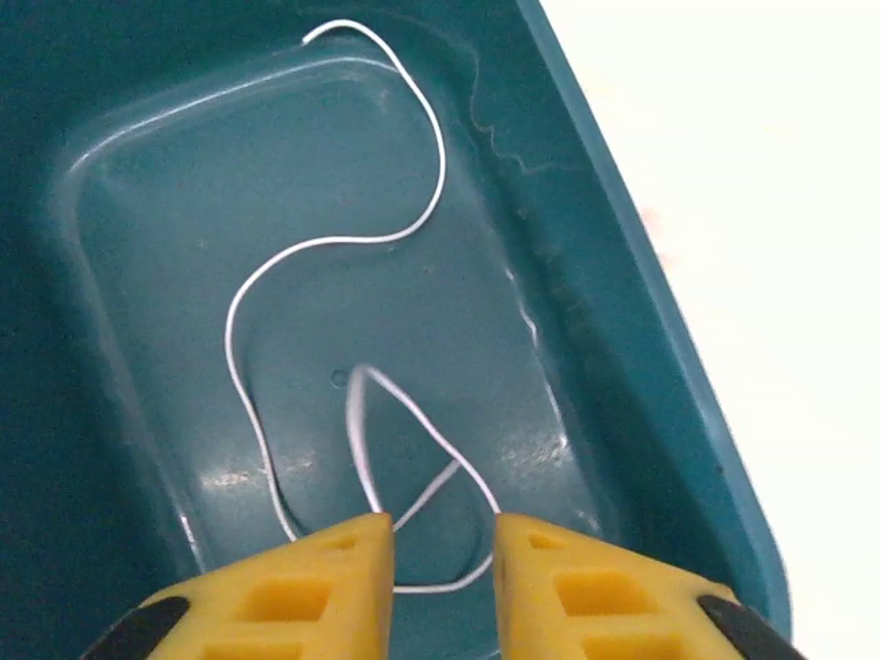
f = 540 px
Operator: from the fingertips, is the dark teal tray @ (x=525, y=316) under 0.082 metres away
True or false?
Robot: false
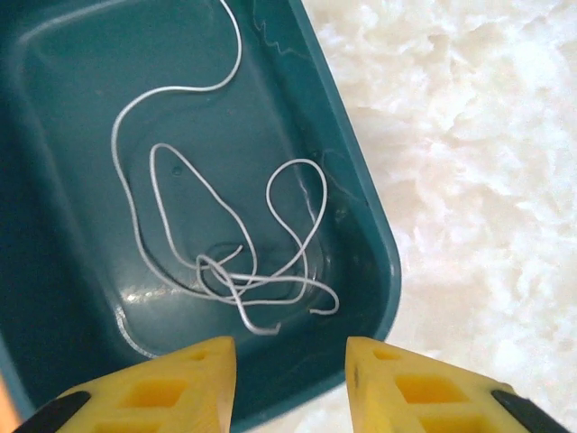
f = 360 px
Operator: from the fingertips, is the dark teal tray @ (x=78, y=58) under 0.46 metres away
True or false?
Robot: true
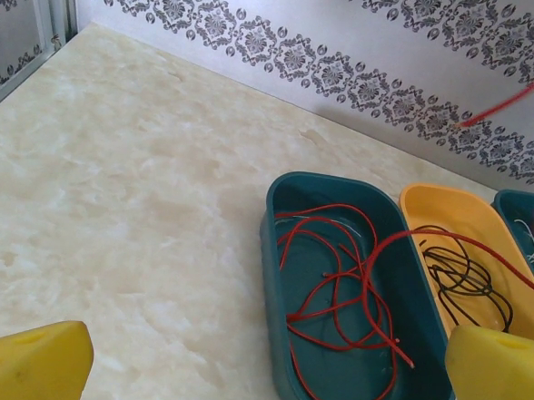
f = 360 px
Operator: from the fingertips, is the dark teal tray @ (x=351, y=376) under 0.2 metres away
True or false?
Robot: false
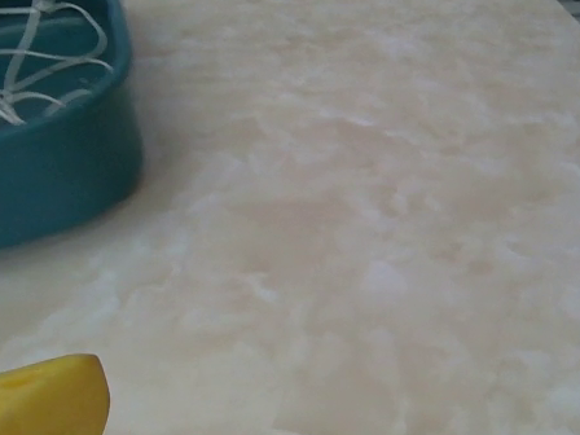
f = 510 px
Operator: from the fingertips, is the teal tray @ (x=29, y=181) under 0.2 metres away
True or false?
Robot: true
